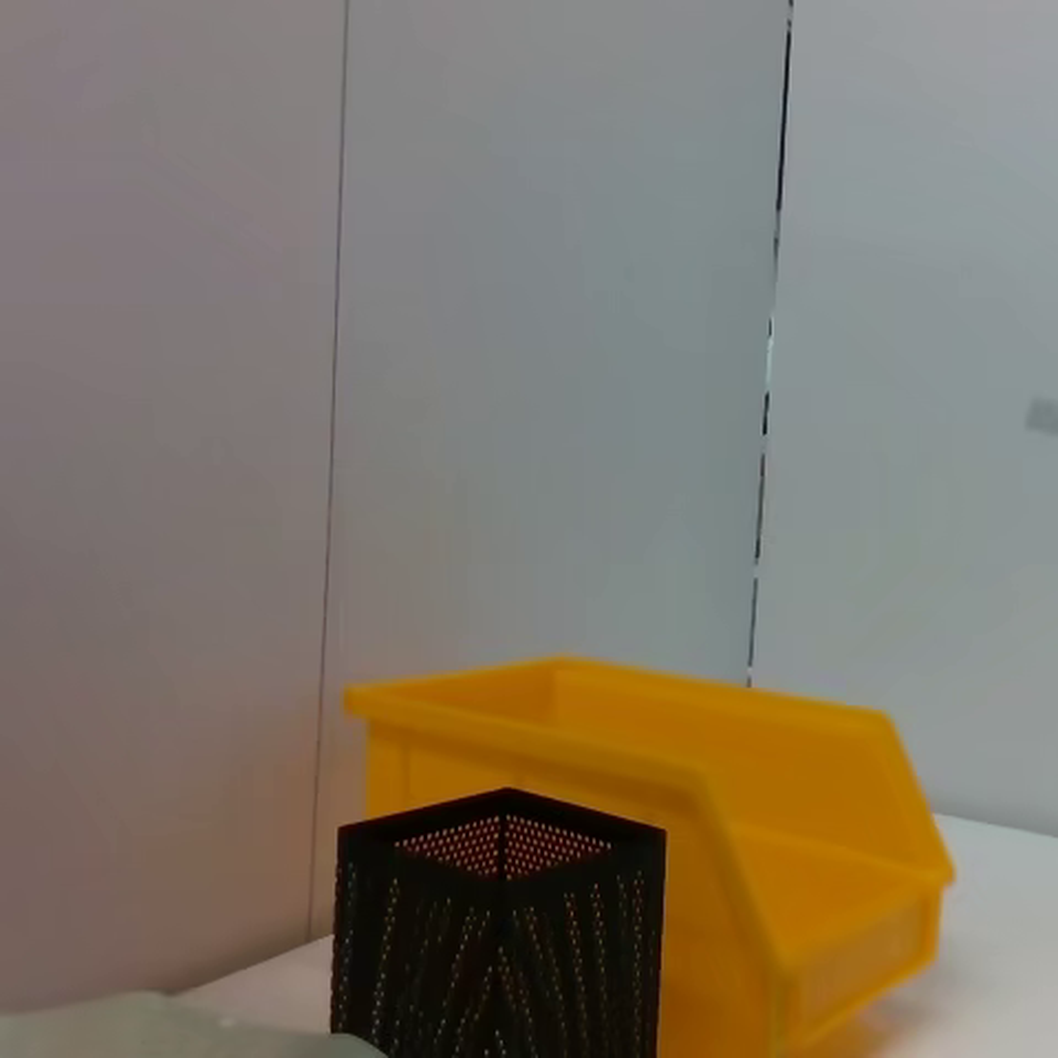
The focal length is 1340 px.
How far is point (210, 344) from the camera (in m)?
0.541
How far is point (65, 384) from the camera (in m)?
0.488
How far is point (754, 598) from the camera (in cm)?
95.3
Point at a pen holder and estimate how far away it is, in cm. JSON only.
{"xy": [497, 929], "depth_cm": 35.9}
